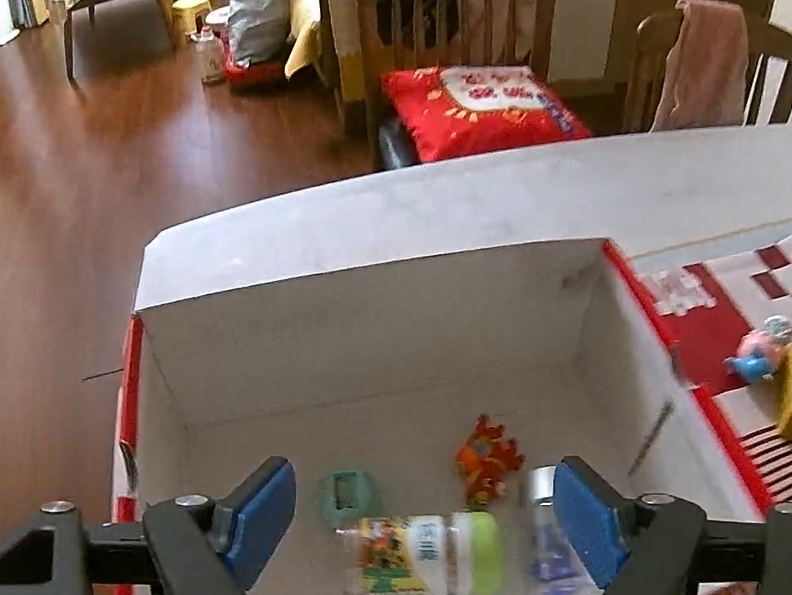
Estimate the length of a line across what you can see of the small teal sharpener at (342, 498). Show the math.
Physical span ~ 3.1 cm
Endpoints: (321, 505), (374, 489)
Span in pixels = sqrt((374 - 321)**2 + (505 - 489)**2) = 55 px
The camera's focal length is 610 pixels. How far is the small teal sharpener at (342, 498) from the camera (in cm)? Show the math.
Depth = focal length * physical span / span in pixels = 610 * 3.1 / 55 = 34.4 cm
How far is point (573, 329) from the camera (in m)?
0.395
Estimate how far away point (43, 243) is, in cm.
168.0
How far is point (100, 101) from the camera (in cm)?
237.1
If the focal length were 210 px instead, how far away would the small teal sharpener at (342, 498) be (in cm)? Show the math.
Depth = focal length * physical span / span in pixels = 210 * 3.1 / 55 = 11.8 cm
